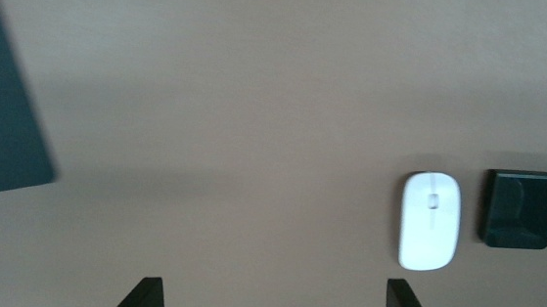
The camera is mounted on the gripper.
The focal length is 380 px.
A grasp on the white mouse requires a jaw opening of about 2.3 inches.
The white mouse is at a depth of 14.9 inches.
